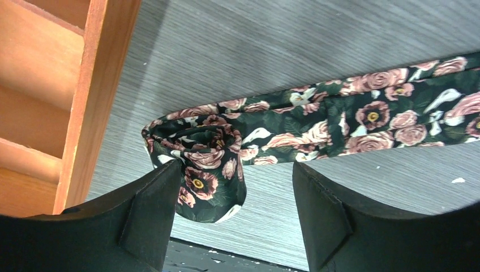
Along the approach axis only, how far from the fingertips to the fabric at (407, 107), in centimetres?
4.4 centimetres

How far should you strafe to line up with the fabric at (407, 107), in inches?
Right: 4.8 inches

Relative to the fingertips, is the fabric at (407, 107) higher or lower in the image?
Higher

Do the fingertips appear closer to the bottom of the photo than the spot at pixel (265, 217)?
No

